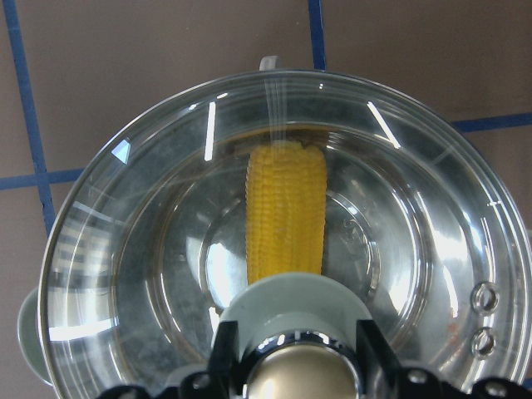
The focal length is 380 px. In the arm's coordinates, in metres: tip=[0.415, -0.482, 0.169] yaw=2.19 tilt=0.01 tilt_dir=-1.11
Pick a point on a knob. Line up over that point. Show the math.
Knob: pixel (302, 376)
Going straight down, the gripper lands at: (297, 341)
Offset right in the image ≈ 0.001 m
Offset up in the image ≈ 0.002 m
Image right, in the arm's axes = (cos(yaw), sin(yaw)) = (cos(2.19), sin(2.19)) = (-0.580, 0.814)
Image up, in the arm's axes = (-sin(yaw), cos(yaw)) = (-0.814, -0.580)
Move = offset right × image right + offset up × image up = 0.001 × (-0.580, 0.814) + 0.002 × (-0.814, -0.580) = (-0.002, 0.000) m
Goal = tip + move = (0.415, -0.482) + (-0.002, 0.000) = (0.413, -0.482) m
Length of the move = √((-0.002)² + 0.000²) = 0.002 m
Lined up before moving (within 0.02 m)? 0.002 < 0.02, so yes
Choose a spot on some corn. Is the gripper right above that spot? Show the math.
Corn: pixel (286, 207)
Going straight down, the gripper lands at: (297, 341)
Offset right in the image ≈ -0.002 m
Offset up in the image ≈ 0.048 m
Image right, in the arm's axes = (cos(yaw), sin(yaw)) = (cos(2.19), sin(2.19)) = (-0.580, 0.814)
Image up, in the arm's axes = (-sin(yaw), cos(yaw)) = (-0.814, -0.580)
Move = offset right × image right + offset up × image up = -0.002 × (-0.580, 0.814) + 0.048 × (-0.814, -0.580) = (-0.038, -0.029) m
Goal = tip + move = (0.415, -0.482) + (-0.038, -0.029) = (0.377, -0.511) m
Length of the move = √((-0.038)² + (-0.029)²) = 0.048 m
Lined up (within 0.02 m)? 0.048 ≥ 0.02, so no
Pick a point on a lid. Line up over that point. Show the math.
Lid: pixel (150, 250)
Going straight down, the gripper lands at: (297, 341)
Offset right in the image ≈ -0.087 m
Offset up in the image ≈ 0.020 m
Image right, in the arm's axes = (cos(yaw), sin(yaw)) = (cos(2.19), sin(2.19)) = (-0.580, 0.814)
Image up, in the arm's axes = (-sin(yaw), cos(yaw)) = (-0.814, -0.580)
Move = offset right × image right + offset up × image up = -0.087 × (-0.580, 0.814) + 0.020 × (-0.814, -0.580) = (0.034, -0.082) m
Goal = tip + move = (0.415, -0.482) + (0.034, -0.082) = (0.449, -0.564) m
Length of the move = √(0.034² + (-0.082)²) = 0.089 m
Lined up before moving (within 0.02 m)? 0.089 ≥ 0.02, so no
